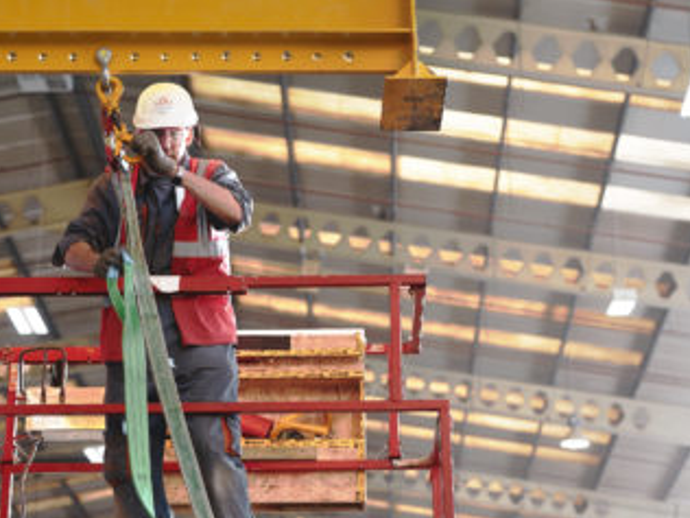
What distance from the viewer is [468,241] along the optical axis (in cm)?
2142

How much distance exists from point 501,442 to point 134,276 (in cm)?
2507

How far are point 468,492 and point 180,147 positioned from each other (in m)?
25.2

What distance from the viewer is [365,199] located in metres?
22.4

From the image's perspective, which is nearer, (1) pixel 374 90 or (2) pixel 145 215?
(2) pixel 145 215

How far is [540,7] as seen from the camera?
17.0 metres

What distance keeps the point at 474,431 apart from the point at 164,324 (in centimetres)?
2369

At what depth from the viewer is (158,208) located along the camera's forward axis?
6.52m

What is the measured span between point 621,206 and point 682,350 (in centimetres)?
443

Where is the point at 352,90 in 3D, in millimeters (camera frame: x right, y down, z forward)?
(110, -2422, 19578)

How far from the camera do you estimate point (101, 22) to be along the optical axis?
6.98 meters

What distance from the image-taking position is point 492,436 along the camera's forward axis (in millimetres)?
29322

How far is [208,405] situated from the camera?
589 cm

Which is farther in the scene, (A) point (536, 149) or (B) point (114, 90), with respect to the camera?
(A) point (536, 149)

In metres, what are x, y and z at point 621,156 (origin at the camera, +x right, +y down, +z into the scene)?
(3.93, -1.46, 19.41)

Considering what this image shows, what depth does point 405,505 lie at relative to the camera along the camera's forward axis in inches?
1316

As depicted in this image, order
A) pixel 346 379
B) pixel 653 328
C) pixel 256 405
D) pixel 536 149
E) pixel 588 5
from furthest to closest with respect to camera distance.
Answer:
pixel 653 328
pixel 536 149
pixel 588 5
pixel 346 379
pixel 256 405

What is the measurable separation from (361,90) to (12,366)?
40.8ft

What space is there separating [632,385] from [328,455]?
18.4 m

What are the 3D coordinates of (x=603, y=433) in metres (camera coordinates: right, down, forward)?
(5.22, 3.52, 27.66)

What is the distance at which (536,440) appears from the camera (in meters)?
29.1

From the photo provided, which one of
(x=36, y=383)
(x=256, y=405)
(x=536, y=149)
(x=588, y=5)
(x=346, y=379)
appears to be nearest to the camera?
(x=256, y=405)

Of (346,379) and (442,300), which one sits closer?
(346,379)
